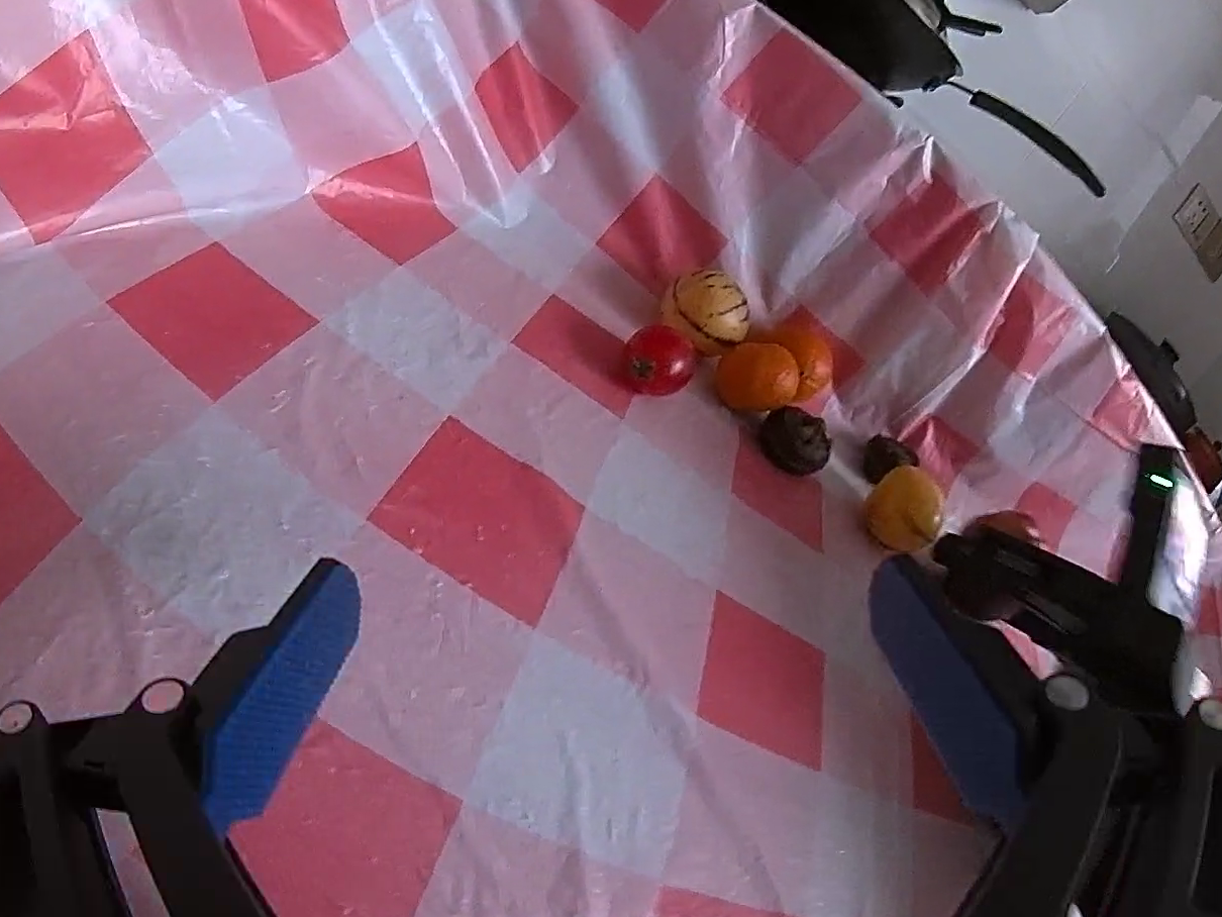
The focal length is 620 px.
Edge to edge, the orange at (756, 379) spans 4.2 centimetres.
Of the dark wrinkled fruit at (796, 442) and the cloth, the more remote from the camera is the dark wrinkled fruit.
